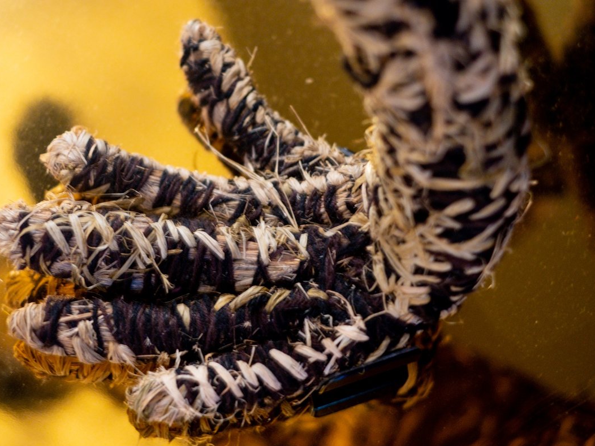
Need to know the nearer one: the spot at (x=25, y=39) or the spot at (x=305, y=204).

spot at (x=305, y=204)

Is the spot at (x=401, y=69) farther from the camera than the black plastic clip near (x=363, y=382)?

no

Please compute the straight-line distance between the spot at (x=401, y=69) and the spot at (x=305, y=204). Measure in inches. A rough figure will do.

2

